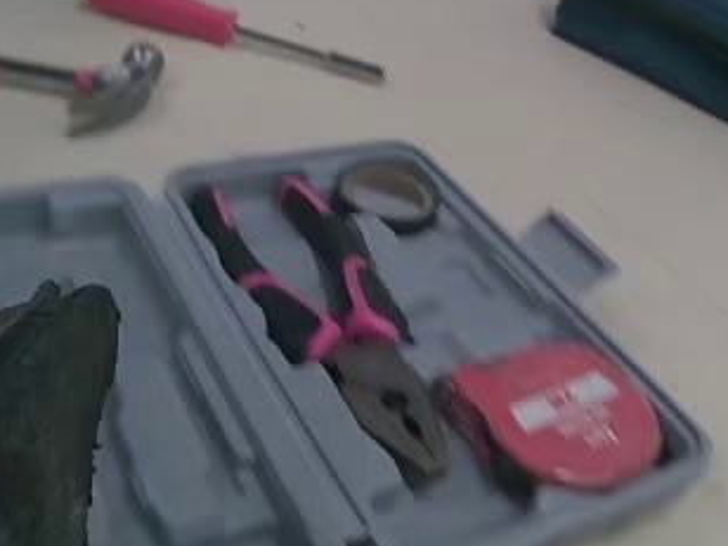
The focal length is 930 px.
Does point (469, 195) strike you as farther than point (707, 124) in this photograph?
No

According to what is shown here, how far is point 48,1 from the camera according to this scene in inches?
20.15

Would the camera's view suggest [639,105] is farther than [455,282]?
Yes

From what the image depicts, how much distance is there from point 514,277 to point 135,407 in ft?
0.498

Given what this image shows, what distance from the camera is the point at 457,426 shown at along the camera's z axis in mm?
297

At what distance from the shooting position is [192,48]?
1.625 feet

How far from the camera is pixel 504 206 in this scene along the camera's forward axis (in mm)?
423

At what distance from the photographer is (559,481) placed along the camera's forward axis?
0.270 m

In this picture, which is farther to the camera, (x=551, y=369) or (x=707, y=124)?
(x=707, y=124)

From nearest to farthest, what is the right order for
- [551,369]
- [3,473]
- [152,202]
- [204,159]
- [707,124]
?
[3,473]
[551,369]
[152,202]
[204,159]
[707,124]

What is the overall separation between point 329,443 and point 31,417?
197 millimetres

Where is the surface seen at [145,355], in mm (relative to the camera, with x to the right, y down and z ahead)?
(-68, 25, 293)

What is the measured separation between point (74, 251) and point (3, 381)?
272 mm

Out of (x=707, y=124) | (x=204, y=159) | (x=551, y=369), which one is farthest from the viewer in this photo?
(x=707, y=124)

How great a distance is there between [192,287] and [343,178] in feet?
0.332

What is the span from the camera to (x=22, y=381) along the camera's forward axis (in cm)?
7.6

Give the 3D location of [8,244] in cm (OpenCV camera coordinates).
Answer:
(-12.6, -1.1, 33.1)

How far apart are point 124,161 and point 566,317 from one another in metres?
0.198

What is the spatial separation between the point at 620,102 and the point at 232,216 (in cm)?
28.4

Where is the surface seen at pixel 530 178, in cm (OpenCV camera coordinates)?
(8.1, -4.7, 44.7)

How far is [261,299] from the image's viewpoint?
0.317 m

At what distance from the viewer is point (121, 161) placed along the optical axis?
1.309ft

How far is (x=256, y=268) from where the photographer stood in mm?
329
